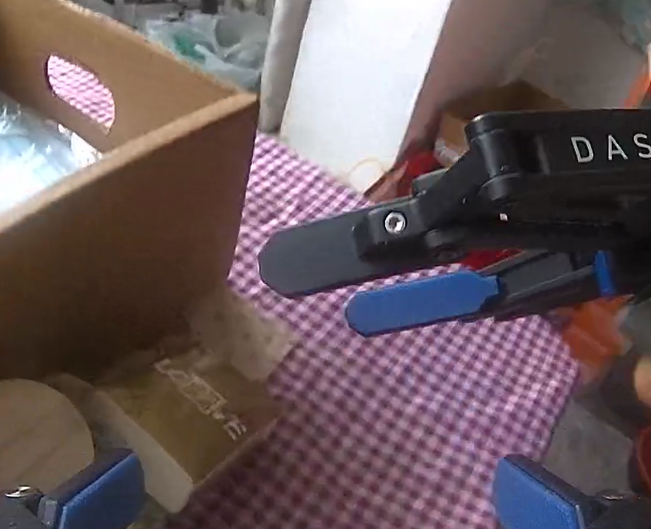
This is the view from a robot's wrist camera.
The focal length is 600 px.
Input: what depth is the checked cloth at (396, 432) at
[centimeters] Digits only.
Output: 28.8
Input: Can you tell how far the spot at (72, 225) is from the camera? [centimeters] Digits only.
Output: 19.7
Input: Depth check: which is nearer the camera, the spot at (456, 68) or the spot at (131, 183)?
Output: spot at (131, 183)
